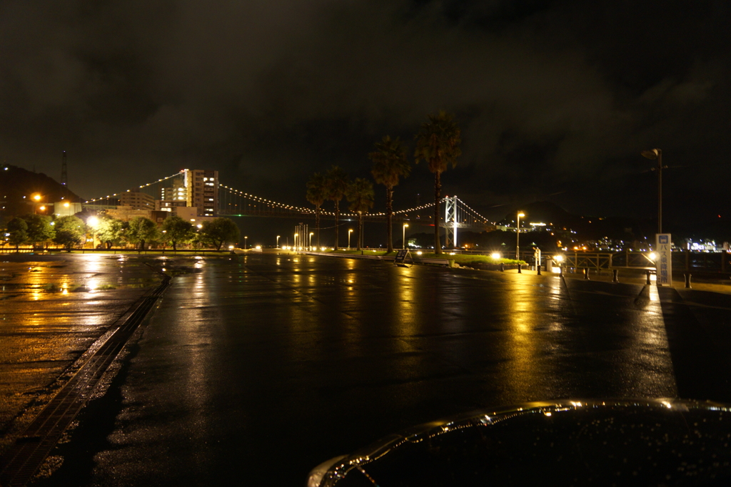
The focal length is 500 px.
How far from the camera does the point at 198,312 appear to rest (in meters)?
12.1

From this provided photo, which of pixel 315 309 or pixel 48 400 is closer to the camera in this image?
pixel 48 400

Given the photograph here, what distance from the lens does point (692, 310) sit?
1348cm

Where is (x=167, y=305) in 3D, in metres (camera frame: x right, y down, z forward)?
(-5.38, 1.69, 13.45)

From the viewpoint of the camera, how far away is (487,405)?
496 cm

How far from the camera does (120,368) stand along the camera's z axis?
6.59m

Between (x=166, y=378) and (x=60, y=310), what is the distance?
795cm

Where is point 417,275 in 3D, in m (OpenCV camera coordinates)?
(2.89, 1.79, 27.66)

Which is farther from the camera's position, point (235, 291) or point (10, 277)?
point (10, 277)

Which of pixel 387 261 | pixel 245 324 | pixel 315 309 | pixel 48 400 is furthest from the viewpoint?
pixel 387 261

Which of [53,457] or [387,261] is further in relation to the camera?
[387,261]

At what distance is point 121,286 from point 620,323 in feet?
57.5

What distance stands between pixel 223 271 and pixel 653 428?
2980 cm

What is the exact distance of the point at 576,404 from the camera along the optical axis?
334 centimetres

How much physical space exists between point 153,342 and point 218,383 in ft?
10.1

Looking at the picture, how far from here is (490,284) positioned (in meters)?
21.5

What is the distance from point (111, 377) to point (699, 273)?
3125 centimetres

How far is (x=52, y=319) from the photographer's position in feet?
35.2

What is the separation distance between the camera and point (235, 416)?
4.68 m

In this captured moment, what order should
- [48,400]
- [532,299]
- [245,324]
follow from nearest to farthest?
[48,400], [245,324], [532,299]

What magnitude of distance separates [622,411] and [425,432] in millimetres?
1306

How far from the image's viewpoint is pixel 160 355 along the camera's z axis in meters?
7.37

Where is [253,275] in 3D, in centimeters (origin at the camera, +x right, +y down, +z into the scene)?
(-613, 175, 2703)
